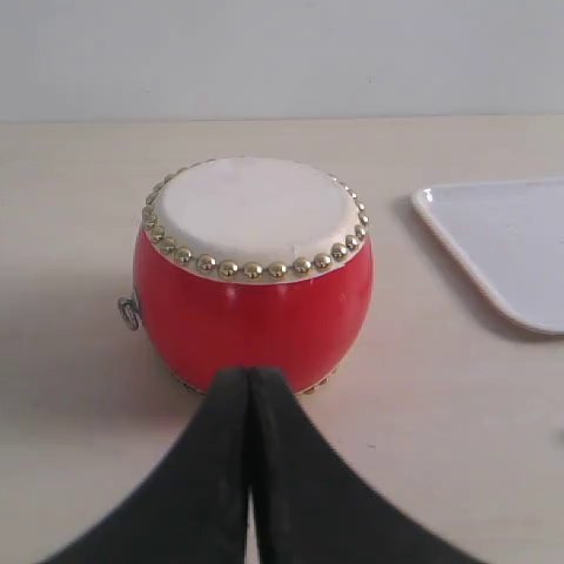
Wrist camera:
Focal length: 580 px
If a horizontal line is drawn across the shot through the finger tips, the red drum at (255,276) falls above it.
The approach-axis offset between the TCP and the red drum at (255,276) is 0.15 m.
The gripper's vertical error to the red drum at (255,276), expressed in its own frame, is 0.03 m down.
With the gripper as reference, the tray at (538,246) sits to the right.
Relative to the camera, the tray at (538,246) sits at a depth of 0.47 m.
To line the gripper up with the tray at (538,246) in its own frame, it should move 0.24 m right and 0.08 m down.
